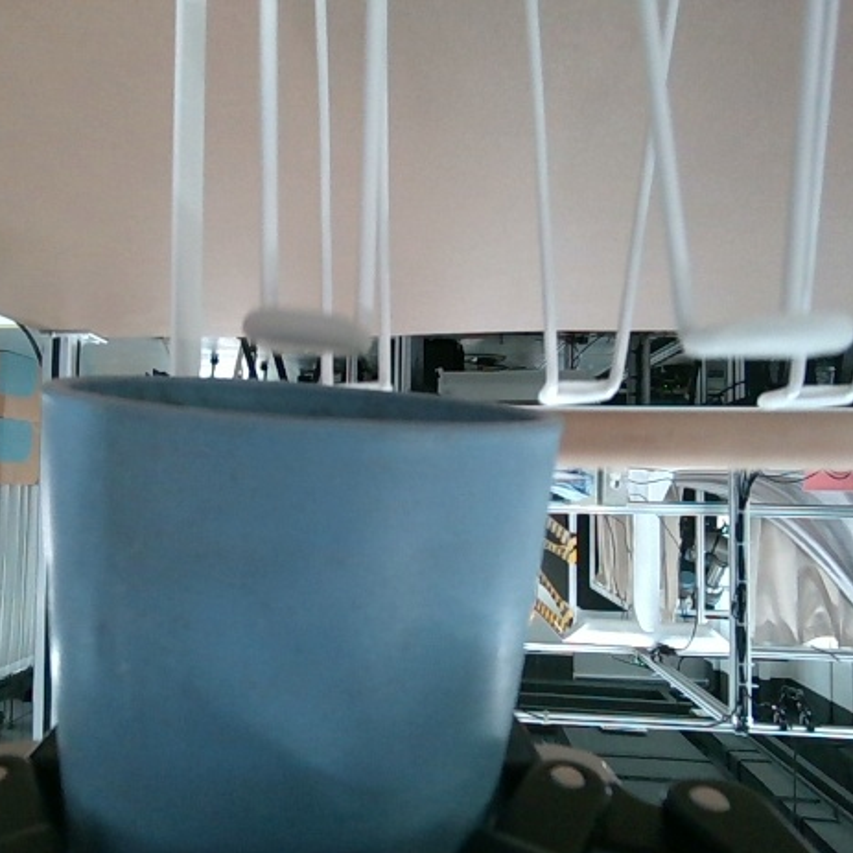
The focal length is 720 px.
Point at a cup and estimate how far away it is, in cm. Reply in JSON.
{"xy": [292, 627], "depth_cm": 8.7}
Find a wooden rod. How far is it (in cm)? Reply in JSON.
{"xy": [743, 437], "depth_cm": 15.3}
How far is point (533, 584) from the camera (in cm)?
10.5
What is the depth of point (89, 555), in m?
0.092
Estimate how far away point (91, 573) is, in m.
0.092
